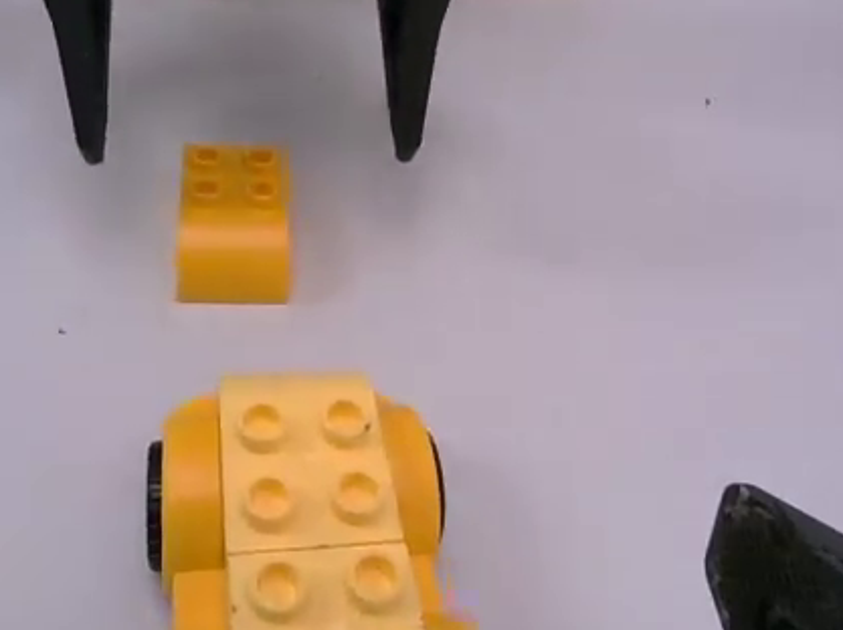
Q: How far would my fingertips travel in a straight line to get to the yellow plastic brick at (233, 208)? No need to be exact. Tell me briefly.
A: About 14 centimetres from the yellow plastic brick at (233, 208).
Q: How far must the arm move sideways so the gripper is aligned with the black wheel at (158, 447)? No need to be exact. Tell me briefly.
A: About 3 centimetres left, I think.
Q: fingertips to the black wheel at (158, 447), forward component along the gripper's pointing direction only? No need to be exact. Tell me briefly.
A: 6 centimetres ahead.
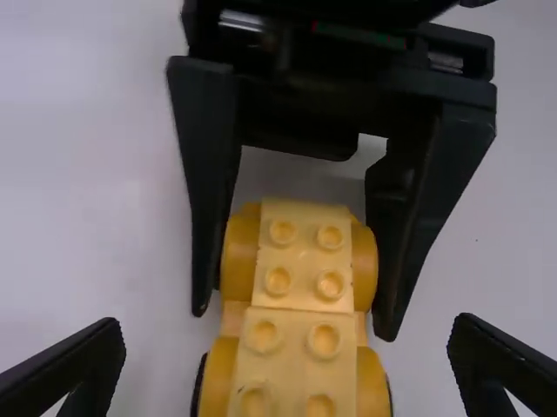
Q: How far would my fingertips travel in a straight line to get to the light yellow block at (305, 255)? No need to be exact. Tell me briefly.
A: About 3 centimetres from the light yellow block at (305, 255).
